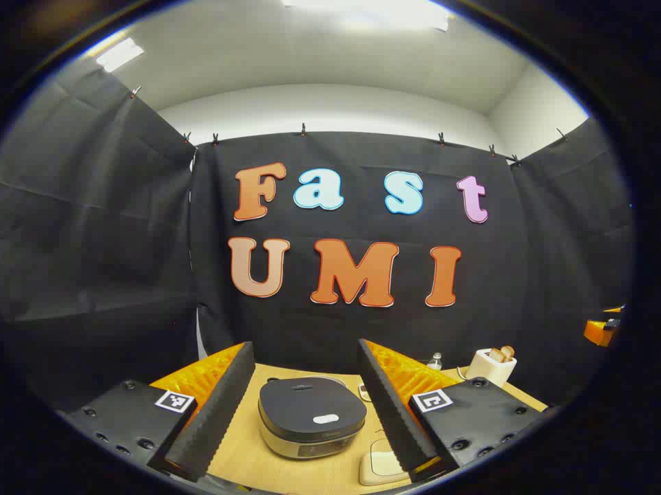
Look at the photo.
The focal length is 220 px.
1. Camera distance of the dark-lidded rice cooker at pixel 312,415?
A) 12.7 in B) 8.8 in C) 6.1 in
A
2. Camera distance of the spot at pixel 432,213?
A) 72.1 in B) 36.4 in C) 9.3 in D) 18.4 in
B
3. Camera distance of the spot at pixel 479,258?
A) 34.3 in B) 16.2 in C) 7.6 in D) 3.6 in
A
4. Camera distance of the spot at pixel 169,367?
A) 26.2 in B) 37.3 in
A
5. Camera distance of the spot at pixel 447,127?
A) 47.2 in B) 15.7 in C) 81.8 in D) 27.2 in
A
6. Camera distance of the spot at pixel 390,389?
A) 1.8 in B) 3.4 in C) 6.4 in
B
